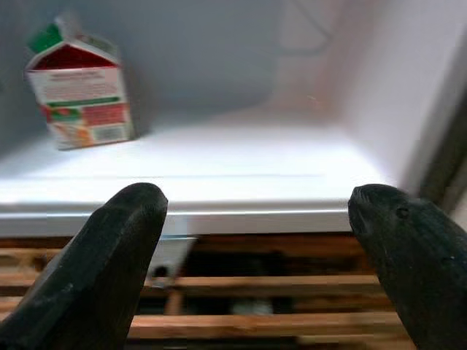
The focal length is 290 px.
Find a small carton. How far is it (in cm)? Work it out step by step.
Location: (79, 90)
Endpoints: (62, 20), (90, 146)
Size in pixels = sqrt((90 - 62)**2 + (146 - 20)**2) = 129 px
Actual size ~ 10.5 cm
Depth = focal length * actual size / size in pixels = 290 * 10.5 / 129 = 23.6 cm
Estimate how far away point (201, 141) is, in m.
0.290
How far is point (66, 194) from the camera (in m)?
0.221
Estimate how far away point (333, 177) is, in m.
0.240
